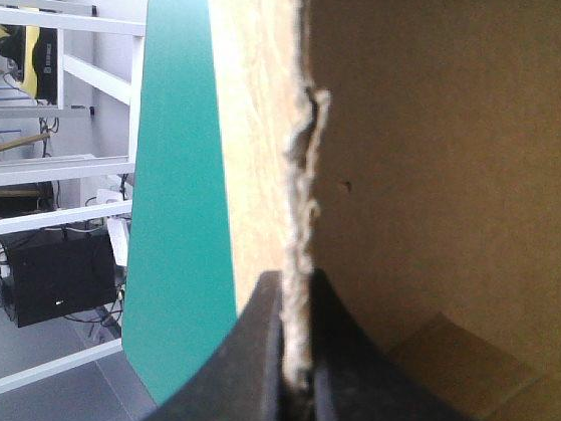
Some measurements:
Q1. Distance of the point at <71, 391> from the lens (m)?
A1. 2.473 metres.

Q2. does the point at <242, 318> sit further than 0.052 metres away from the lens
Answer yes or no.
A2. Yes.

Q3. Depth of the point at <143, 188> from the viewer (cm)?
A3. 64.5 centimetres.

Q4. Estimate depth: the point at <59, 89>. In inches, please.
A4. 129.0 inches.

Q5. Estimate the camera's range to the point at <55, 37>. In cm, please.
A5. 323.8 centimetres.

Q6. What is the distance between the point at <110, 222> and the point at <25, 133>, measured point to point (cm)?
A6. 153.8 centimetres.

